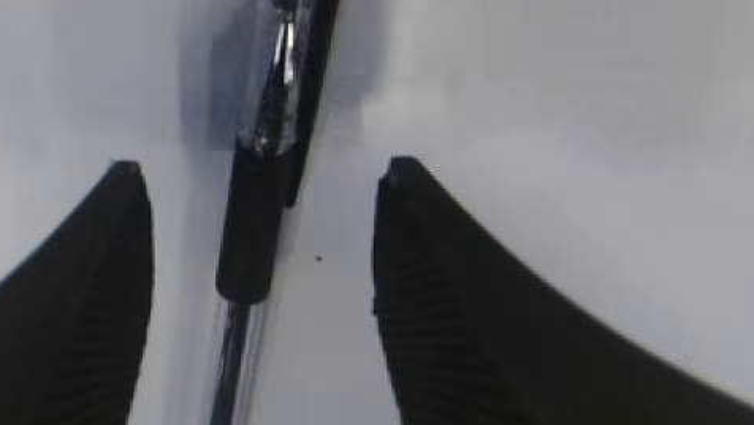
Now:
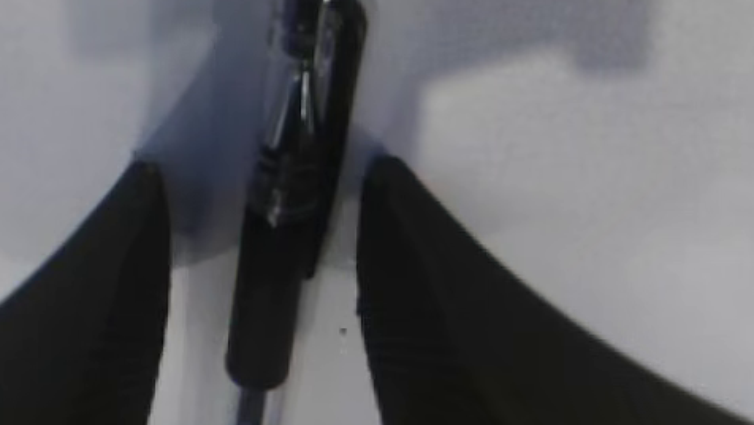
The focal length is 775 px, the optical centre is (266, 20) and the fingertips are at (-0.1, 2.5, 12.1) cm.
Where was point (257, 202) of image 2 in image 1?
[246, 135]
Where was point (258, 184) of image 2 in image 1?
[247, 120]
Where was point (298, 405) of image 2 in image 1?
[279, 324]
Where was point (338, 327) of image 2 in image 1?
[314, 255]
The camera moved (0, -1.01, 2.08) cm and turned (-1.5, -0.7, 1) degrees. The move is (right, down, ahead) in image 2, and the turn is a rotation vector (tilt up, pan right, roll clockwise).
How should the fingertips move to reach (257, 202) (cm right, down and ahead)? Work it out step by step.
Same point in image 1: (246, 135)
Lens distortion: small
Without the rotation = (246, 135) rotated by (1.5, 0.7, -1) degrees = (257, 115)
Disparity in y = 115 − 202 = -87 px
Pixels from centre = 115 − 20 = 95 px
Depth = (focal length × move down − pixels from centre × move ahead) / disparity = (775 × (-1.01) − 95 × 2.08) / (-87) = (-782.75 − 197.6) / (-87) = -980.35 / (-87) = 11.3 cm
Right of the camera = (x − centre x) × depth / focal length = (257 − 266) × 11.3 / 775 = -0.1 cm
Down from the camera = (y − centre y) × depth / focal length = (202 − 20) × 11.3 / 775 = 2.7 cm
From the fingertips = (right, down, depth) − fingertips = (-0.1, 2.7, 11.3) − (-0.1, 2.5, 12.1) = (0.0, 0.2, -0.8) cm
Between the fingers? yes
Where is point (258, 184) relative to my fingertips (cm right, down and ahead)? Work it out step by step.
Same point in image 1: (247, 120)
Lens distortion: small
Without the rotation = (247, 120) rotated by (1.5, 0.7, -1) degrees = (258, 100)
Disparity in y = 100 − 184 = -84 px
Pixels from centre = 100 − 20 = 80 px
Depth = (focal length × move down − pixels from centre × move ahead) / disparity = (775 × (-1.01) − 80 × 2.08) / (-84) = (-782.75 − 166.4) / (-84) = -949.15 / (-84) = 11.3 cm
Right of the camera = (x − centre x) × depth / focal length = (258 − 266) × 11.3 / 775 = -0.1 cm
Down from the camera = (y − centre y) × depth / focal length = (184 − 20) × 11.3 / 775 = 2.4 cm
From the fingertips = (right, down, depth) − fingertips = (-0.1, 2.4, 11.3) − (-0.1, 2.5, 12.1) = (0.0, -0.1, -0.8) cm
Between the fingers? yes
